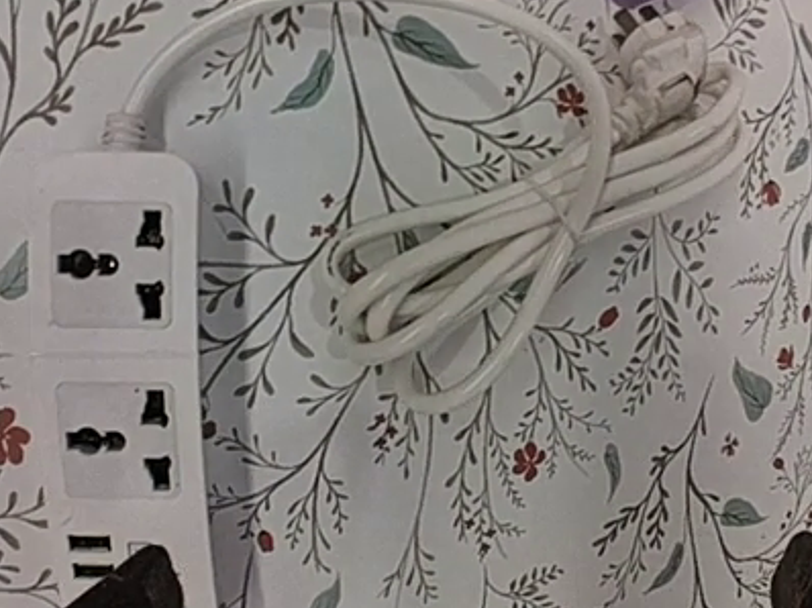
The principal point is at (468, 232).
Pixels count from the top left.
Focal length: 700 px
Assuming the axes x right, y down, z forward, what is the location of the white power strip in millimetres relative to the camera?

(-95, 4, 171)

